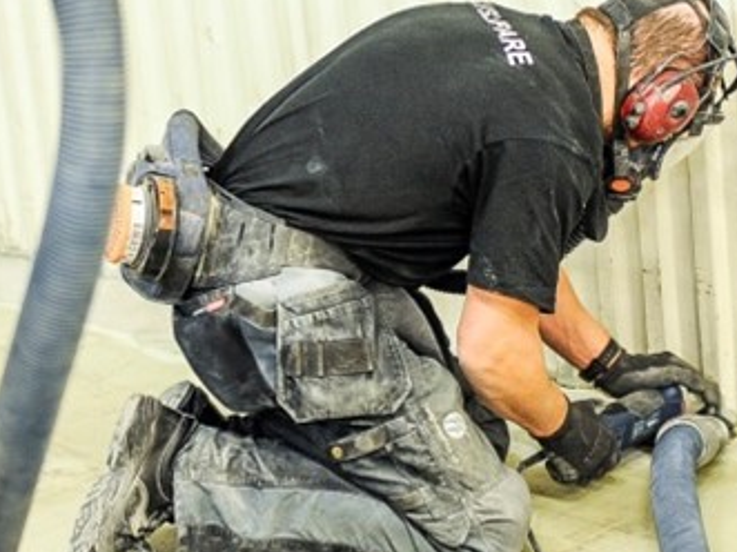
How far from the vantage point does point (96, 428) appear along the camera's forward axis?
4.46 meters

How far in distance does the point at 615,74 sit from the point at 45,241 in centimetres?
172

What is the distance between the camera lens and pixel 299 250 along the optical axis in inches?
145

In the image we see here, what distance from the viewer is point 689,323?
4.25 metres

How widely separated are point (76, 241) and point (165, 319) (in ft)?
9.67

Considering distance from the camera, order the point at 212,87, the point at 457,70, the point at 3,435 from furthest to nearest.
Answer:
the point at 212,87 → the point at 457,70 → the point at 3,435

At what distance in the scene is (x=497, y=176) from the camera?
3501 mm

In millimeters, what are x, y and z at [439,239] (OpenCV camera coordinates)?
(123, -63, 3705)

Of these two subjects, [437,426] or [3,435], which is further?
[437,426]

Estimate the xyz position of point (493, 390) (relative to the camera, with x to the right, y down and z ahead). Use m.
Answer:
(0.21, 0.19, 3.62)

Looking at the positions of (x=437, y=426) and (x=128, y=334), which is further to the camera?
(x=128, y=334)

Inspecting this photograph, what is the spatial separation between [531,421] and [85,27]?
1.79 m

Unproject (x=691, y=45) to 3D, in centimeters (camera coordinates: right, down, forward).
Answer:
(55, -39, 366)

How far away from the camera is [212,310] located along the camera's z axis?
3.68 meters

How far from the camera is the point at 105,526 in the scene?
369 centimetres

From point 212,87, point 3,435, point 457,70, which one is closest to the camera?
point 3,435

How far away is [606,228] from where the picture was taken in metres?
3.89

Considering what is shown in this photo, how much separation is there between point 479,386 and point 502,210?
1.05ft

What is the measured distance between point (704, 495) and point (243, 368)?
0.89m

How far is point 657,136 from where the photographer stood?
3.71m

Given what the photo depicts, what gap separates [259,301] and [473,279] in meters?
0.38

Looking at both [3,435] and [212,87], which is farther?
[212,87]

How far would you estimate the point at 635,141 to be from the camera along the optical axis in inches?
147
